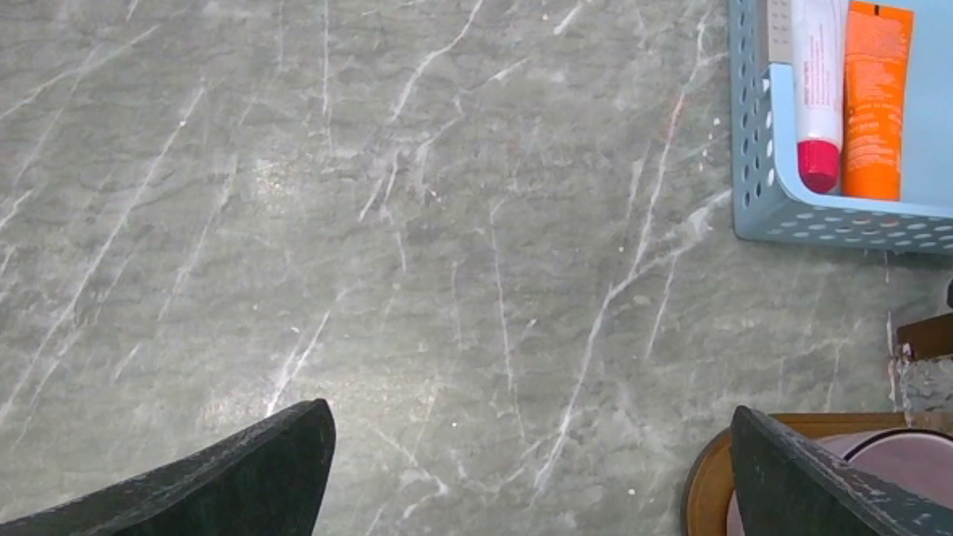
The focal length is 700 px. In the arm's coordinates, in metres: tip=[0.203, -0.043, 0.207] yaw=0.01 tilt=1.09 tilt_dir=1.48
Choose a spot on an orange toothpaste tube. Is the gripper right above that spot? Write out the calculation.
Orange toothpaste tube: pixel (879, 23)
Where the gripper would land: (469, 449)
Gap right in the image: about 0.227 m
Gap up in the image: about 0.249 m
Image right, in the arm's axes = (cos(yaw), sin(yaw)) = (cos(0.01), sin(0.01)) = (1.000, 0.010)
Image up, in the arm's axes = (-sin(yaw), cos(yaw)) = (-0.010, 1.000)
Move = gap right * image right + gap up * image up = 0.227 * (1.000, 0.010) + 0.249 * (-0.010, 1.000) = (0.225, 0.251) m
Goal = tip + move = (0.203, -0.043) + (0.225, 0.251) = (0.428, 0.208) m
Length of the move = sqrt(0.225^2 + 0.251^2) = 0.337 m
Lined up (within 0.02 m)? 0.337 >= 0.02, so no
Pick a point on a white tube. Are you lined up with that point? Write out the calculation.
White tube: pixel (813, 58)
Where the gripper would land: (469, 449)
Gap right in the image: about 0.177 m
Gap up in the image: about 0.213 m
Image right, in the arm's axes = (cos(yaw), sin(yaw)) = (cos(0.01), sin(0.01)) = (1.000, 0.010)
Image up, in the arm's axes = (-sin(yaw), cos(yaw)) = (-0.010, 1.000)
Move = gap right * image right + gap up * image up = 0.177 * (1.000, 0.010) + 0.213 * (-0.010, 1.000) = (0.175, 0.215) m
Goal = tip + move = (0.203, -0.043) + (0.175, 0.215) = (0.378, 0.172) m
Length of the move = sqrt(0.175^2 + 0.215^2) = 0.277 m
Lined up (within 0.02 m)? 0.277 >= 0.02, so no
